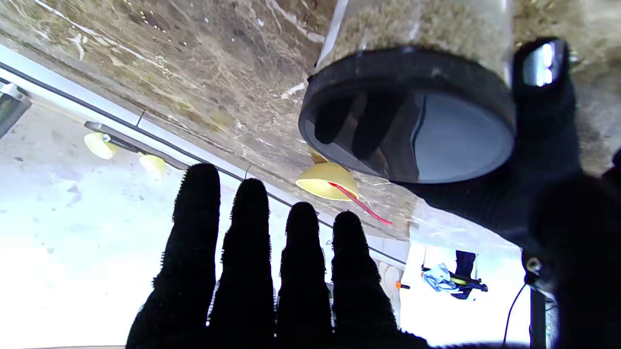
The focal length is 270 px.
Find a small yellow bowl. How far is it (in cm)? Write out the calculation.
Pixel: (326, 172)
Endpoints: (301, 174), (357, 187)
Span in pixels = √((357 − 301)² + (187 − 174)²) = 57 px
Real span ≈ 8.9 cm
Depth = focal length × real span / span in pixels = 270 × 8.9 / 57 = 42.2 cm
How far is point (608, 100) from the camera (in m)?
0.170
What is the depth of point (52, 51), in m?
0.318
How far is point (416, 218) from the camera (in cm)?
54.6
